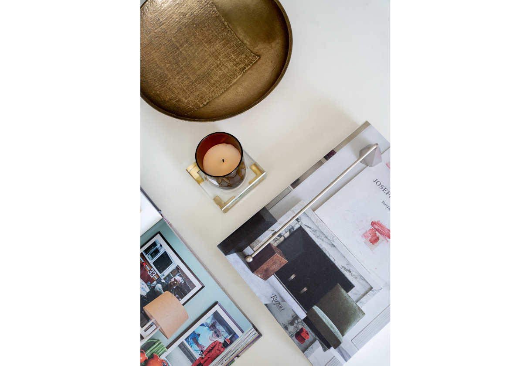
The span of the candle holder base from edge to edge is 9.6 centimeters.
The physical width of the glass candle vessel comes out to 7.7 centimeters.
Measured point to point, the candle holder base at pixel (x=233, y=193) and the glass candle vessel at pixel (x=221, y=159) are 7.4 centimeters apart.
